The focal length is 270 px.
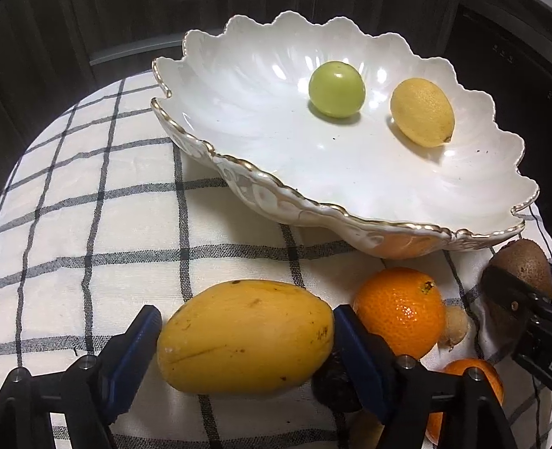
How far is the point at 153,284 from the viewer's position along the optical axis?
13.1cm

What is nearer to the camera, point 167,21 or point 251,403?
point 251,403

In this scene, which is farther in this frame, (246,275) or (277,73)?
(277,73)

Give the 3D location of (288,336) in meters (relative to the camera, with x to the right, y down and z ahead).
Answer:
(0.005, 0.040, 0.091)

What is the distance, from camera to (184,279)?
13.5cm

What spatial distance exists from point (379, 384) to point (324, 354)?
0.03 m

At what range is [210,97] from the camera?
0.19 meters

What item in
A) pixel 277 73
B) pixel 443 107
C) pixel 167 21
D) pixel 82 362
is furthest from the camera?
pixel 167 21

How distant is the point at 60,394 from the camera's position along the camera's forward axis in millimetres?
46

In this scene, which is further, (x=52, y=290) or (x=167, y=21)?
(x=167, y=21)

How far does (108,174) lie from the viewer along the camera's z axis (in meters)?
0.17

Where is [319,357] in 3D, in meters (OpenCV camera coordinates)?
(0.018, 0.052, 0.096)

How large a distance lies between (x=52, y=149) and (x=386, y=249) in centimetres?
29.0

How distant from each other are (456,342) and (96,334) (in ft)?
0.65

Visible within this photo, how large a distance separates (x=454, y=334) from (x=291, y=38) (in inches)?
11.61

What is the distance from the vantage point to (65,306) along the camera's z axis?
11.4cm

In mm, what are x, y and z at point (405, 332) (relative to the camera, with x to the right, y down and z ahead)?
(54, 43, 94)

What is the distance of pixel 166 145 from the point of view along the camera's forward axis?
193 mm

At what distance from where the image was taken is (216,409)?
3.93 inches

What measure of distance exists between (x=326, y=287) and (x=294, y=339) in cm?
5.3

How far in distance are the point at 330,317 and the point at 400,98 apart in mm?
184

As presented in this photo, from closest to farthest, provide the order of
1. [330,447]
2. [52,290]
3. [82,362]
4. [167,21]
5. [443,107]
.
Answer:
[82,362]
[330,447]
[52,290]
[443,107]
[167,21]

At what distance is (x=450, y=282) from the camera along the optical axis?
5.81 inches
